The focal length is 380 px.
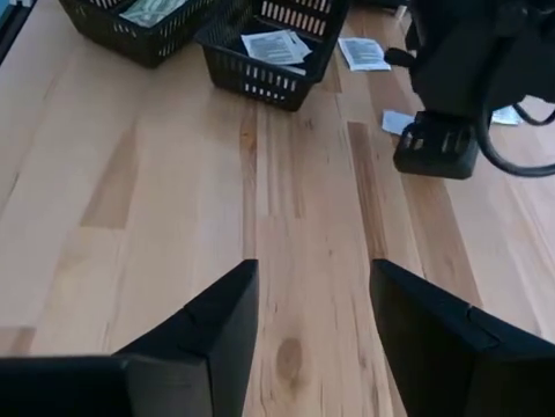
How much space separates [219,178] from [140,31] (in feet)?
0.475

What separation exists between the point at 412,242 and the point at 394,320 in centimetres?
23.4

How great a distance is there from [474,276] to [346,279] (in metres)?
0.109

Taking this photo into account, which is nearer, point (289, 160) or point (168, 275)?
point (168, 275)

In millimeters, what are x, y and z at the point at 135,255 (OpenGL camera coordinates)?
(-98, -33, -261)

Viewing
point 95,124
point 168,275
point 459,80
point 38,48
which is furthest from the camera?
point 38,48

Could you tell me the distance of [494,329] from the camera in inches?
2.52

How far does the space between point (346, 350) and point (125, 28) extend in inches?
12.49

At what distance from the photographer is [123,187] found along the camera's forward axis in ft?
0.945

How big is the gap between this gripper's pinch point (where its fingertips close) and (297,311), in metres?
0.159

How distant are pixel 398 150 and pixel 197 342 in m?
0.253

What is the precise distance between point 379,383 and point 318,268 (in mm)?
87

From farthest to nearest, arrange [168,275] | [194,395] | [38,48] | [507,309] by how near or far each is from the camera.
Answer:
1. [38,48]
2. [507,309]
3. [168,275]
4. [194,395]

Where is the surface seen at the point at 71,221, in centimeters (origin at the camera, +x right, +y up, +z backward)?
(-14.6, -0.9, -26.7)

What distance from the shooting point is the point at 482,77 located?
7.86 inches

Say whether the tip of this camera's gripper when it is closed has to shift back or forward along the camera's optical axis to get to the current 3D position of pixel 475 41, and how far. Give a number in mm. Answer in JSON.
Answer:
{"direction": "forward", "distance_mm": 79}

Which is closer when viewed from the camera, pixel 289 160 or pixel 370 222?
pixel 370 222

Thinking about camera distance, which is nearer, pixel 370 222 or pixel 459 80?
pixel 459 80

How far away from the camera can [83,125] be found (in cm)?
31.3

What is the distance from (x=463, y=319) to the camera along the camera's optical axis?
0.068 meters

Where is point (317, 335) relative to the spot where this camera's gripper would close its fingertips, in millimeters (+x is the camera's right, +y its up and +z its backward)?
(14, -67, -143)

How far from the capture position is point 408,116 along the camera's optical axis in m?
0.385

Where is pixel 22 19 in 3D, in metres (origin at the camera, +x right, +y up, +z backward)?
(-0.249, 0.184, -0.367)

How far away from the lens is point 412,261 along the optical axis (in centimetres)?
29.5

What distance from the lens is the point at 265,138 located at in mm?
338

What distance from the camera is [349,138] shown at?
0.356m

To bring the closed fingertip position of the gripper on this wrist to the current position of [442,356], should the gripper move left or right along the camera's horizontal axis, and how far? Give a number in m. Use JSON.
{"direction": "right", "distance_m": 0.017}
